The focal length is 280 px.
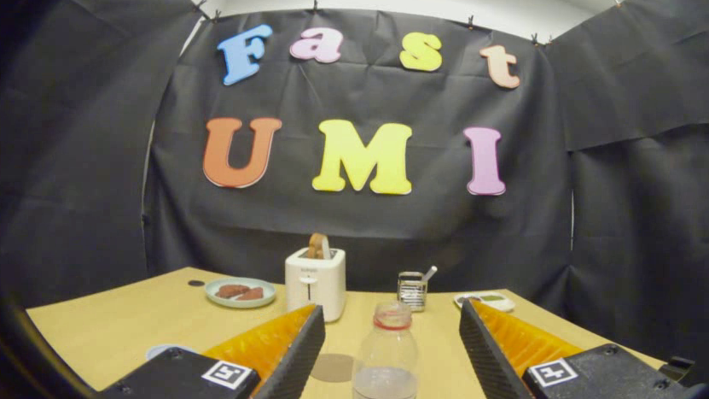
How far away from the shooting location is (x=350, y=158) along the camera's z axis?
0.977 m

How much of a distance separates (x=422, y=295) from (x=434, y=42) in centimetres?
118.8

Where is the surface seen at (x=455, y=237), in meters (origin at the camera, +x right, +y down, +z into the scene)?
(0.351, 0.153, 0.930)

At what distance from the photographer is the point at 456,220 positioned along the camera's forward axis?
933 millimetres

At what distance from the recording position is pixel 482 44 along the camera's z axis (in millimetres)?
1043

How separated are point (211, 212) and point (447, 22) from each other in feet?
4.748

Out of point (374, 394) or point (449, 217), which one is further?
point (449, 217)

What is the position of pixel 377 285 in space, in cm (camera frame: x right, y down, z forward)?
(7.2, 33.6, 90.9)

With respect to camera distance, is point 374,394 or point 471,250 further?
point 471,250

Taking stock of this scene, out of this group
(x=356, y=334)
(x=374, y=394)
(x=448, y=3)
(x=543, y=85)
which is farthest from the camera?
(x=448, y=3)

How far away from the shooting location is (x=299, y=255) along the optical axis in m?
0.650

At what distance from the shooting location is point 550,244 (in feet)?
3.006

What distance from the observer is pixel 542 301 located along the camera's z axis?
2.967 feet

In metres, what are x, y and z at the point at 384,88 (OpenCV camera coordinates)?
(0.106, -0.501, 1.018)

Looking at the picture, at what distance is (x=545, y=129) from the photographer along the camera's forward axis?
3.185ft

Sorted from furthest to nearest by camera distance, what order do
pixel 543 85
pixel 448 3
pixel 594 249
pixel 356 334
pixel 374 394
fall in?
pixel 448 3 > pixel 543 85 > pixel 594 249 > pixel 356 334 > pixel 374 394

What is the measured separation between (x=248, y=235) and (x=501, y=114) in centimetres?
111.5

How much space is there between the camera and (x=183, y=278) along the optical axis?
756mm

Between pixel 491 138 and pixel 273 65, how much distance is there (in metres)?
0.974

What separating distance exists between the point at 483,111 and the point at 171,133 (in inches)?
51.23

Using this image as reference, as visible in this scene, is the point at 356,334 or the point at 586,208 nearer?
the point at 356,334

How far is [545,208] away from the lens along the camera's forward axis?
3.054ft

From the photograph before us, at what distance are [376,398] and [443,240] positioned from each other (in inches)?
31.20
